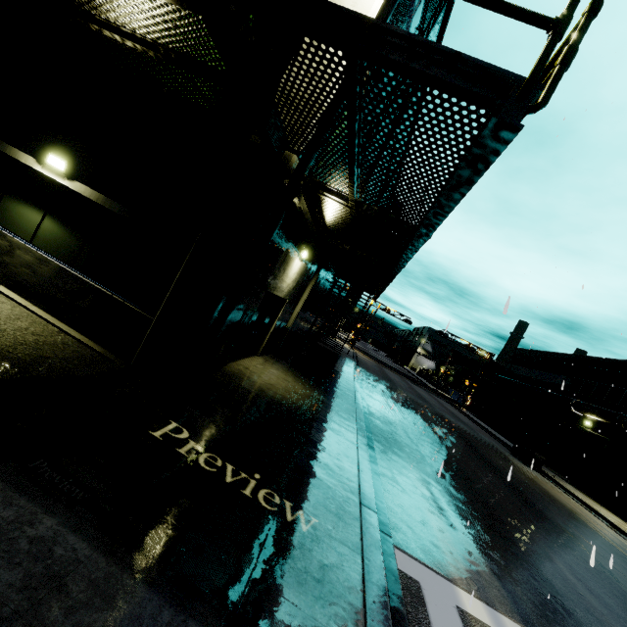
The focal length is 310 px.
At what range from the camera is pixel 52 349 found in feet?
17.7

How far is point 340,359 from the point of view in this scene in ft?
82.8

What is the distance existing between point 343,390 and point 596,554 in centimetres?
1008

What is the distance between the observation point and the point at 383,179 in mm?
5195

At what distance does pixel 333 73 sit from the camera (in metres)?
3.52

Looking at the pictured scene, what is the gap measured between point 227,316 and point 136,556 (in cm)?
344

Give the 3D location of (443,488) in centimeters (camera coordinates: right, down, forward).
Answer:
(380, 512, 917)

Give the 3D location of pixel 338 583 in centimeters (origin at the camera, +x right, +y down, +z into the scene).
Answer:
(28, 303, 352)

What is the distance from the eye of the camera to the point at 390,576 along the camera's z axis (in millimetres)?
4363

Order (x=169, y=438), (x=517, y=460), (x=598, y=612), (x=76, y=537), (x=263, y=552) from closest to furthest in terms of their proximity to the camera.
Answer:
(x=76, y=537) < (x=263, y=552) < (x=169, y=438) < (x=598, y=612) < (x=517, y=460)

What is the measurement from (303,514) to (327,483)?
123 cm

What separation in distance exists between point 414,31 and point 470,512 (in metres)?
14.6

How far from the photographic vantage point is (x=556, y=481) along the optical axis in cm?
2150

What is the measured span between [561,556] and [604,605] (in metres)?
1.63

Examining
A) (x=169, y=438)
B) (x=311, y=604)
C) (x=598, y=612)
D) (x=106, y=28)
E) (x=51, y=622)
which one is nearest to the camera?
(x=51, y=622)

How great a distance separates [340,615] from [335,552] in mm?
826

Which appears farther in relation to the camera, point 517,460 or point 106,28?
point 517,460

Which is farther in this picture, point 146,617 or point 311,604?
point 311,604

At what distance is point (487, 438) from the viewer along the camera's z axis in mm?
27266

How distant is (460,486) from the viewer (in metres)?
10.2

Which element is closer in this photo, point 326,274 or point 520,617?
point 520,617

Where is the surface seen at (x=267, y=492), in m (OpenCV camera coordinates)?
(-0.64, 2.52, 4.42)

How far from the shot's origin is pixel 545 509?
42.8ft
